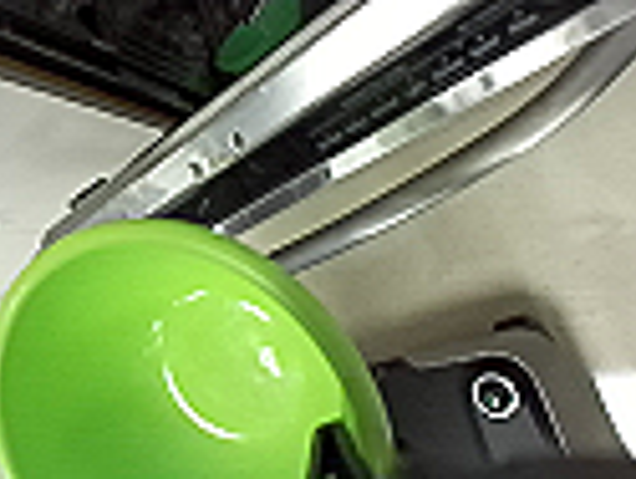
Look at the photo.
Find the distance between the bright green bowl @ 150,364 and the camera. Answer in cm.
20.4 cm
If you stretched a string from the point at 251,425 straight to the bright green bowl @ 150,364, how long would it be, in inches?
2.1 in
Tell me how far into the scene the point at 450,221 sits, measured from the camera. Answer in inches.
37.2 in
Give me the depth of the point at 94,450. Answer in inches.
7.3 in
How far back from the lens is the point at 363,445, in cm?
14.9 cm
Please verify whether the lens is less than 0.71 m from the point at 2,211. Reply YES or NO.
NO
